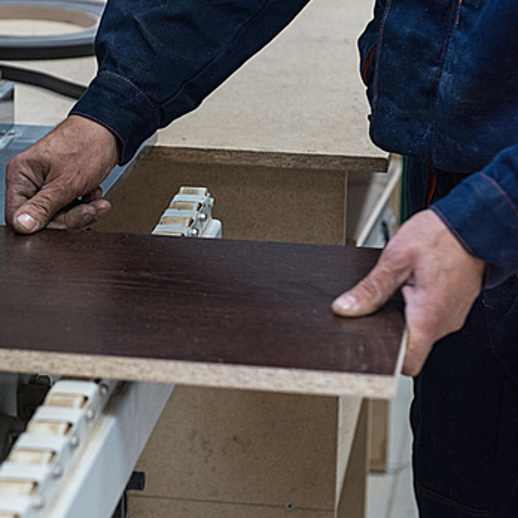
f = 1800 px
<question>Which is further off, the dark wooden board or the jacket cuff at column 119, row 110?</question>
<answer>Out of the dark wooden board and the jacket cuff at column 119, row 110, the one further from the camera is the jacket cuff.</answer>
<question>If I drew a straight line from the jacket cuff at column 119, row 110 to the dark wooden board at column 170, row 301, how long would it be?</question>
<answer>distance from the jacket cuff at column 119, row 110 to the dark wooden board at column 170, row 301 is roughly 47 centimetres</answer>
